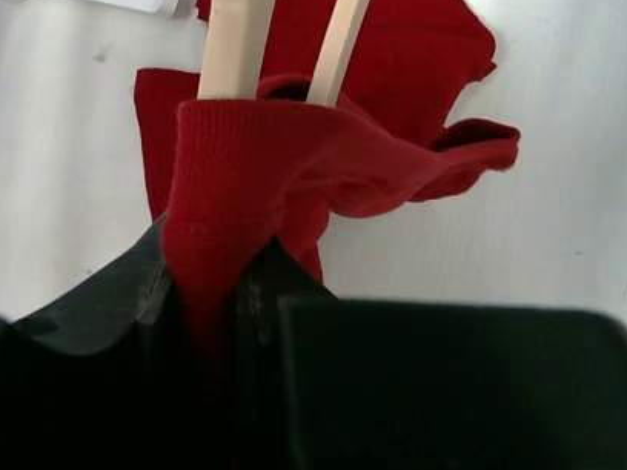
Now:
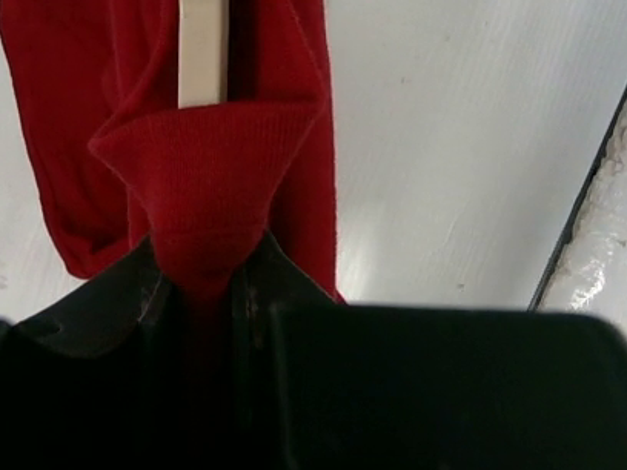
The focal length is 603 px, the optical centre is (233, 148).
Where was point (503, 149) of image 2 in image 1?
[588, 125]
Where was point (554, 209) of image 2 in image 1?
out of view
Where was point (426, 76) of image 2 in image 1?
[503, 76]
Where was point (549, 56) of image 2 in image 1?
[611, 36]
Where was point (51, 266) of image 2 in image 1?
hidden
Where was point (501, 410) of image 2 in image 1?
on the gripper
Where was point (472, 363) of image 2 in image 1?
on the gripper
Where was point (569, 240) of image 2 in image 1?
out of view
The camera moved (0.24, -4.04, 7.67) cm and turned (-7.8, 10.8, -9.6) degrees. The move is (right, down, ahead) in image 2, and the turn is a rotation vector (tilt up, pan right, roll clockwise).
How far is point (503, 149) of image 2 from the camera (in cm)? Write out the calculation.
Same point in image 1: (588, 125)
Lens distortion: small
With the camera's turn undone = (588, 125) rotated by (7.8, -10.8, 9.6) degrees = (457, 94)
Disparity in y = 94 - 149 = -55 px
Pixels from centre = 94 - 148 = -54 px
Depth = (focal length * move down - pixels from centre * move ahead) / disparity = (603 * (-4.04) - (-54) * 7.67) / (-55) = (-2436.12 - (-414.18)) / (-55) = -2021.94 / (-55) = 36.8 cm
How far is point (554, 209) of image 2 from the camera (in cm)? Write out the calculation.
Same point in image 1: out of view, so can't triangulate
Depth ≈ 35.9 cm
